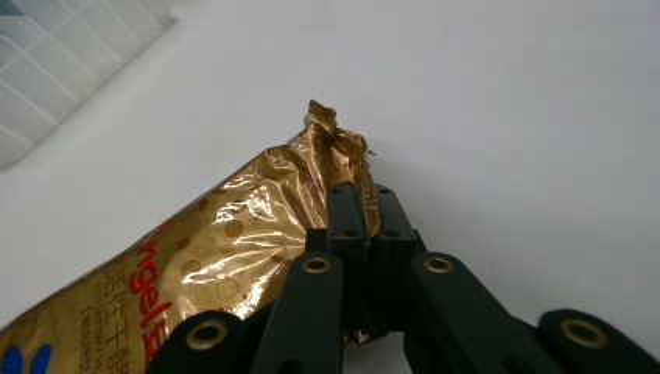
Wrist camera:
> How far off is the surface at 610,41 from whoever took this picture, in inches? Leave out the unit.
6.0
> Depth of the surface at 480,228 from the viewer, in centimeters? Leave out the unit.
12.3
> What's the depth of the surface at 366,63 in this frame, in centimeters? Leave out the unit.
19.9
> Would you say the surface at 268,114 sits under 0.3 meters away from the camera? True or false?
true
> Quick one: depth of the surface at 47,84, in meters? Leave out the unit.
0.265
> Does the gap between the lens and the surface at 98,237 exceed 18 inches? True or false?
false
